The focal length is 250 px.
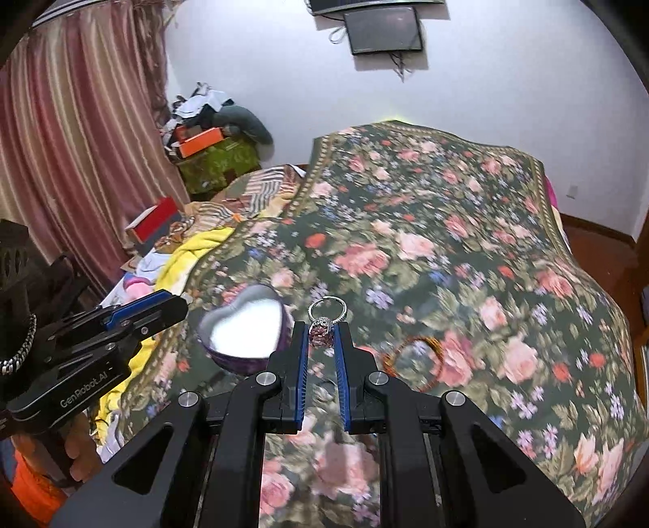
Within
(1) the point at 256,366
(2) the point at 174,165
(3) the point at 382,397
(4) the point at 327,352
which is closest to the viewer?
(3) the point at 382,397

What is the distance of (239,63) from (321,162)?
4.569ft

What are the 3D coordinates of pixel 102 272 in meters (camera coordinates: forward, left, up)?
(1.226, 1.429, -0.025)

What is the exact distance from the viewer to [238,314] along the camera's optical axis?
0.908 feet

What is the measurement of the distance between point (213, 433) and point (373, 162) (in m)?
0.710

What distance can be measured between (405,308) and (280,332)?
13.1cm

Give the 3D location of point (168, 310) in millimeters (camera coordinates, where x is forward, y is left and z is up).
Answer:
(146, 99, -28)

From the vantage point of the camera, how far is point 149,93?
129.9 centimetres

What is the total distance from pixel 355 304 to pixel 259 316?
10.7cm

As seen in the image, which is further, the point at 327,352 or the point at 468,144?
the point at 468,144

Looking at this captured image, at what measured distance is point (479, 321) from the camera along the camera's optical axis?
0.713 ft

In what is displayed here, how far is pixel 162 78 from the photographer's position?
1.351 meters

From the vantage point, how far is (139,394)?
0.844ft

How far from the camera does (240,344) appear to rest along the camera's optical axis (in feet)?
0.787

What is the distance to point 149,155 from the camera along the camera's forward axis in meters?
1.382

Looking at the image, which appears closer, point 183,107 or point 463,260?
point 463,260

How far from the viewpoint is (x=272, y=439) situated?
0.183 metres
